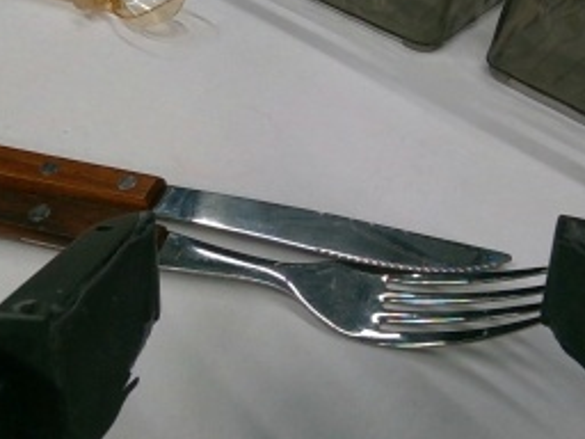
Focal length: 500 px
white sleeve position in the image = no white sleeve in view
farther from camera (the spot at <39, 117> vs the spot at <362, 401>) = the spot at <39, 117>
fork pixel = <355, 296>
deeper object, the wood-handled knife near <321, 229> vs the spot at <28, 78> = the spot at <28, 78>
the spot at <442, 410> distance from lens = 0.118 meters
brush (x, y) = brush not visible
